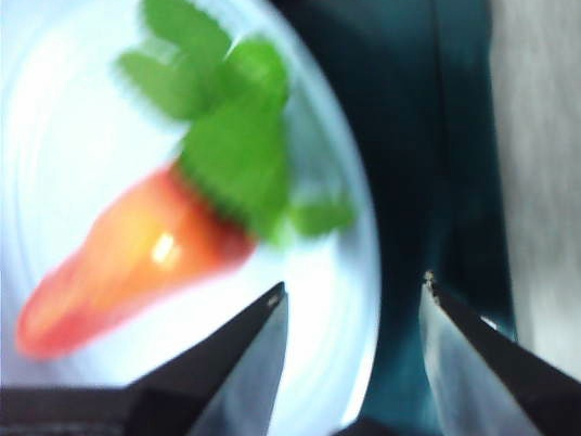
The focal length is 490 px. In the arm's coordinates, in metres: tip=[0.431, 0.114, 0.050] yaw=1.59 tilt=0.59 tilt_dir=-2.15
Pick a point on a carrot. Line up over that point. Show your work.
Carrot: pixel (157, 240)
Spot straight below the gripper: (366, 314)
Gap right in the picture ≈ -0.053 m
Gap up in the picture ≈ 0.017 m
Picture right, in the arm's axes = (cos(yaw), sin(yaw)) = (cos(1.59), sin(1.59)) = (-0.019, 1.000)
Picture up, in the arm's axes = (-sin(yaw), cos(yaw)) = (-1.000, -0.019)
Move = gap right × picture right + gap up × picture up = -0.053 × (-0.019, 1.000) + 0.017 × (-1.000, -0.019) = (-0.016, -0.053) m
Target = tip + move = (0.431, 0.114) + (-0.016, -0.053) = (0.415, 0.061) m
Length of the move = √((-0.016)² + (-0.053)²) = 0.055 m
Lined up already (within 0.02 m)? 0.055 ≥ 0.02, so no
